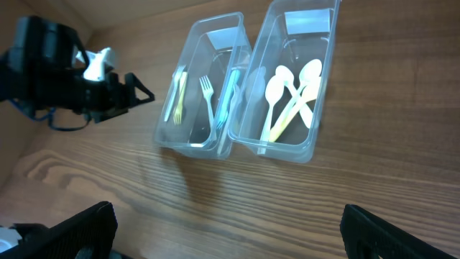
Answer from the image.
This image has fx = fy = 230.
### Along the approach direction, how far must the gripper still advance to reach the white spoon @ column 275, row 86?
397 mm

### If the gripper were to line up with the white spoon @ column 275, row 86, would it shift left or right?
right

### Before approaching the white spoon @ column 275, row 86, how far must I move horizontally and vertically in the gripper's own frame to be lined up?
right by 95 mm; down by 48 mm

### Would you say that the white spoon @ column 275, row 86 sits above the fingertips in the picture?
yes

